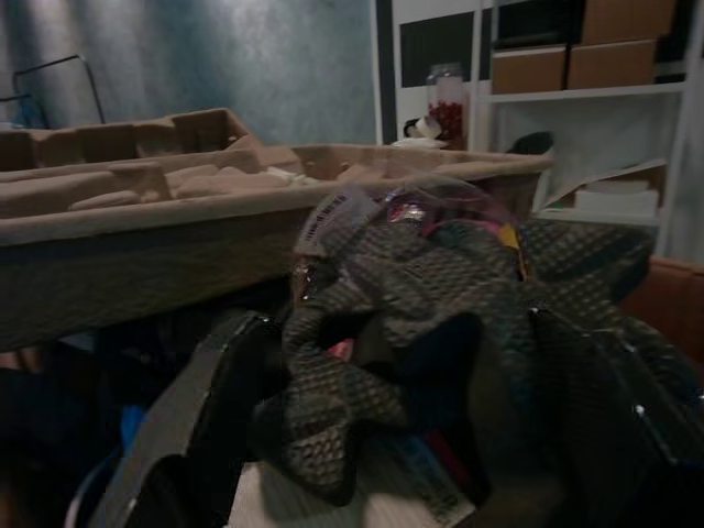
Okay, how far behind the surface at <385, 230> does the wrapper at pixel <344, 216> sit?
2.6 centimeters
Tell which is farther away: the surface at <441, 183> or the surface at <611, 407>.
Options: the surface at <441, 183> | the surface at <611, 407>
the surface at <441, 183>
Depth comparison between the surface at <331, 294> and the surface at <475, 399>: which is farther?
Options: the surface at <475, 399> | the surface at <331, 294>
the surface at <331, 294>
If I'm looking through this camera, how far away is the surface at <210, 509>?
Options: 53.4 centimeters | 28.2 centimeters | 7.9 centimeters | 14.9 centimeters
7.9 centimeters
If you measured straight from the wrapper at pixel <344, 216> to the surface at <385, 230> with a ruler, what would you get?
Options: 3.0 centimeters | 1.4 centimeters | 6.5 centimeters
3.0 centimeters
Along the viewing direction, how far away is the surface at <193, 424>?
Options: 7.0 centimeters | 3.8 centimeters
7.0 centimeters
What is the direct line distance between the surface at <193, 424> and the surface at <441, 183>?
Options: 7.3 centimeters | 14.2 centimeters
14.2 centimeters
